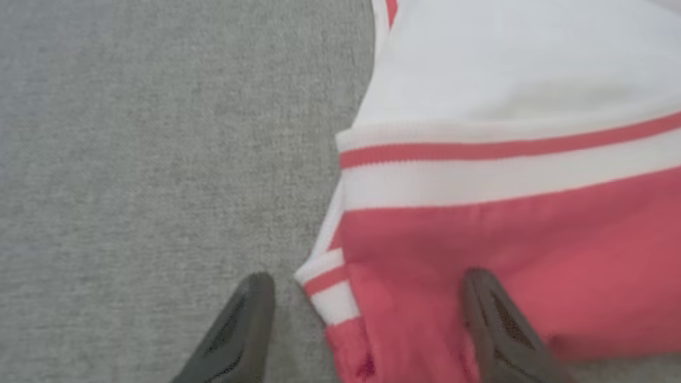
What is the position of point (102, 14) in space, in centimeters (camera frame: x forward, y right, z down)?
(17.8, -8.2, -6.1)

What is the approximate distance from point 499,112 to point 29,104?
0.448ft

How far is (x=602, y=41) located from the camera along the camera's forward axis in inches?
4.97

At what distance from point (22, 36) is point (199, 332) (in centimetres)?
13.5

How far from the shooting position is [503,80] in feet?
0.386

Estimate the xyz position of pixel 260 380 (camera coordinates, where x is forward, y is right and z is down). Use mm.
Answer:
(83, -14, 33)

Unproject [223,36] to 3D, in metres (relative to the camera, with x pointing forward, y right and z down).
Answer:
(0.163, -0.037, -0.049)

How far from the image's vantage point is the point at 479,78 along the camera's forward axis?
0.120 metres

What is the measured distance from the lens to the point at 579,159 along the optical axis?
106 mm

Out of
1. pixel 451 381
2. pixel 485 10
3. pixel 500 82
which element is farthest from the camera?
pixel 485 10

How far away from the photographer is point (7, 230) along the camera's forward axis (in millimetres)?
126

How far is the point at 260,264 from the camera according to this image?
0.370 feet

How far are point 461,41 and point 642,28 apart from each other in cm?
4.8

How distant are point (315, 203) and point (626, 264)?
70mm

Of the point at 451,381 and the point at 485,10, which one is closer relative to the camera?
the point at 451,381

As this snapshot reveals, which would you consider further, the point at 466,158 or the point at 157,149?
the point at 157,149

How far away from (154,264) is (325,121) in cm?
5.7

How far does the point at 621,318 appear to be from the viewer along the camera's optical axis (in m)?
0.091

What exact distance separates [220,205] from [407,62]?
0.198 ft

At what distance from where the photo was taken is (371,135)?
0.348 ft

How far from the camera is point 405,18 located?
0.467 ft

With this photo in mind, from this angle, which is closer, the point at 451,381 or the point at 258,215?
the point at 451,381

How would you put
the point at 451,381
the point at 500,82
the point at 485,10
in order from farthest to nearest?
the point at 485,10, the point at 500,82, the point at 451,381
